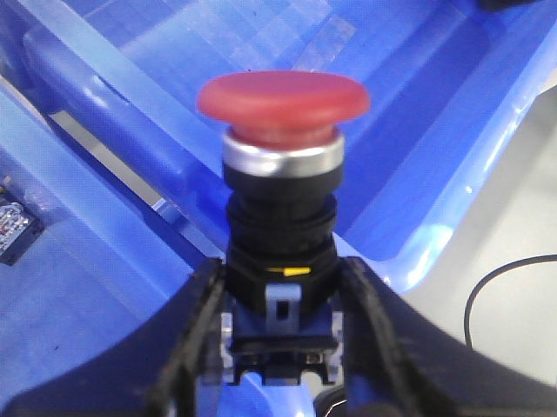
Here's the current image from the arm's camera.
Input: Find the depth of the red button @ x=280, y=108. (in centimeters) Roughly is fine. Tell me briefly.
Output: The camera is 9 cm from the red button @ x=280, y=108.
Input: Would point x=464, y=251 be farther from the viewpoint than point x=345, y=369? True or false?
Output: true
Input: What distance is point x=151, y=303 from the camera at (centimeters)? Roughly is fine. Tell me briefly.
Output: I'd estimate 20 cm.
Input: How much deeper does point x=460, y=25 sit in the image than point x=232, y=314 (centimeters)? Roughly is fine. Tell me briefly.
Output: By about 43 cm.
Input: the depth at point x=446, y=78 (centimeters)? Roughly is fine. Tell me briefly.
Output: Close to 49 cm.
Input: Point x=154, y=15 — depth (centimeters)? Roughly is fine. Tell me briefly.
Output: Roughly 44 cm.
